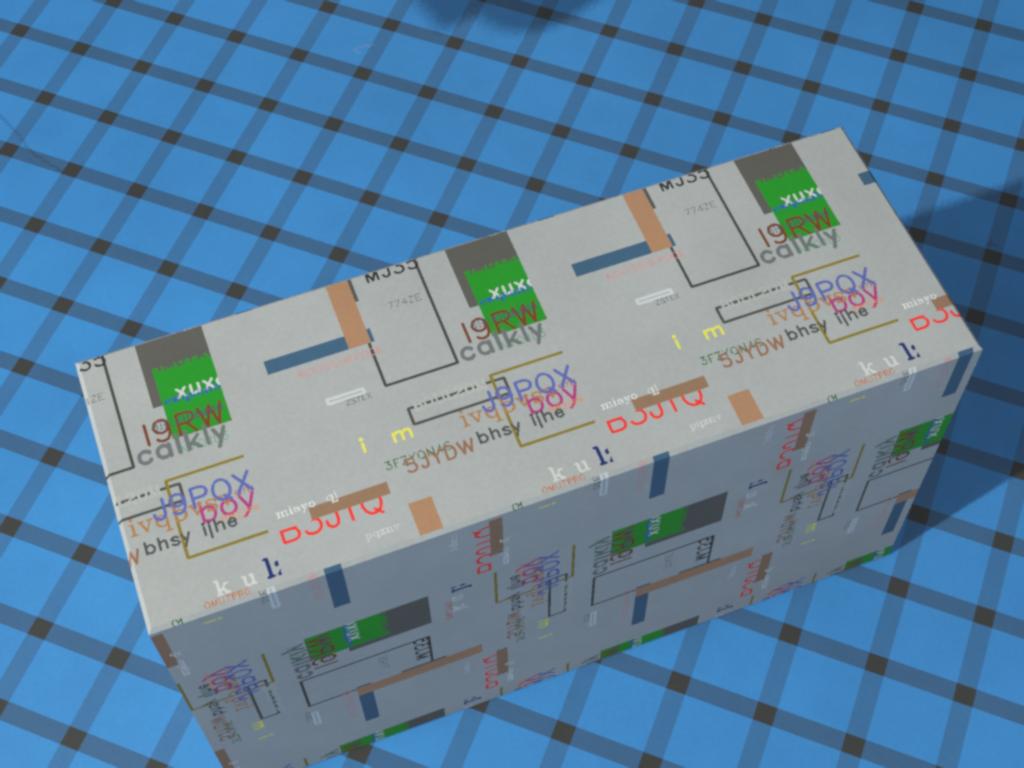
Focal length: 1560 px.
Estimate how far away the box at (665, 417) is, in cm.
29.0
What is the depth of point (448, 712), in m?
0.36
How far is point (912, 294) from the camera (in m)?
0.30
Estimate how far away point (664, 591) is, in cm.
34.3
